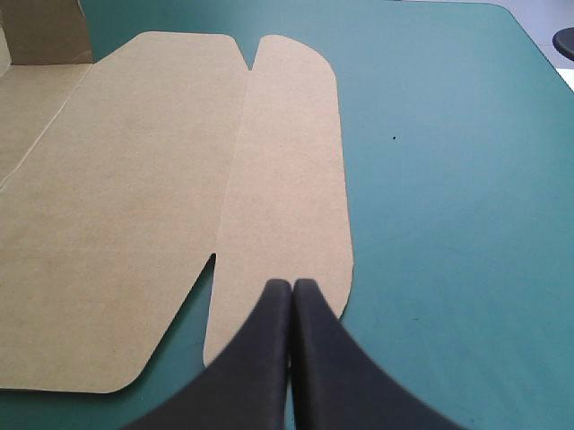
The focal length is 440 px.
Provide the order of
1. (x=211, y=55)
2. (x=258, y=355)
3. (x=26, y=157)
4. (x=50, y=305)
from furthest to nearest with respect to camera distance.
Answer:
(x=211, y=55), (x=26, y=157), (x=50, y=305), (x=258, y=355)

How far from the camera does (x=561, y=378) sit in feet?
0.883

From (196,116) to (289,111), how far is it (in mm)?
95

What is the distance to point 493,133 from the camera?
1.477 feet

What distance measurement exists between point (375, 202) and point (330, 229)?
0.054m

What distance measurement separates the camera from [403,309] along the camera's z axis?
0.300 m

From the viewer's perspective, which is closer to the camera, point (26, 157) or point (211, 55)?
point (26, 157)

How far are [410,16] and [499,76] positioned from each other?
185mm

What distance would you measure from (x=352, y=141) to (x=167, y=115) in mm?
189

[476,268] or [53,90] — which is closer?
[476,268]

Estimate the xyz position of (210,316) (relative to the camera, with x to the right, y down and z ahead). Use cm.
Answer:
(-4.9, 7.9, 28.6)

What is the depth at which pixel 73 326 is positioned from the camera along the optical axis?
0.281 m

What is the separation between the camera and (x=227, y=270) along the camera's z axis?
0.314 metres

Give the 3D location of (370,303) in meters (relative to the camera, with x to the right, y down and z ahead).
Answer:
(0.058, 0.074, 0.302)

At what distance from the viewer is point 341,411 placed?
6.3 centimetres

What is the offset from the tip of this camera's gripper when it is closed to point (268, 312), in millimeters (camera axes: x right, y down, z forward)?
(-5, -6, -25)

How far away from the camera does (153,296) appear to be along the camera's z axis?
0.297 metres

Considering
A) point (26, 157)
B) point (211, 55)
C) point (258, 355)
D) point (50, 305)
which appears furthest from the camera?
point (211, 55)

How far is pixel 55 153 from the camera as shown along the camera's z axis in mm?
404

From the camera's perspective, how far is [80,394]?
25.3 cm

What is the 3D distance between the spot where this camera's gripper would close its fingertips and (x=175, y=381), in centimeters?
17.1

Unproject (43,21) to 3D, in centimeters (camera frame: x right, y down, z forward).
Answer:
(-26.5, -18.9, 48.8)

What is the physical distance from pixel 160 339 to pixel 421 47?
19.36 inches

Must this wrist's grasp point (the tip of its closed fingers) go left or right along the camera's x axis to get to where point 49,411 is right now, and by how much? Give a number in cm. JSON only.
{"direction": "left", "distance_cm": 13.1}

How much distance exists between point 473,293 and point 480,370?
56mm

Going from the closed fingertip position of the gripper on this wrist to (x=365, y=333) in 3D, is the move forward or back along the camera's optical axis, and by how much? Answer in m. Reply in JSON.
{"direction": "forward", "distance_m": 0.164}

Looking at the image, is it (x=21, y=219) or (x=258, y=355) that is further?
(x=21, y=219)
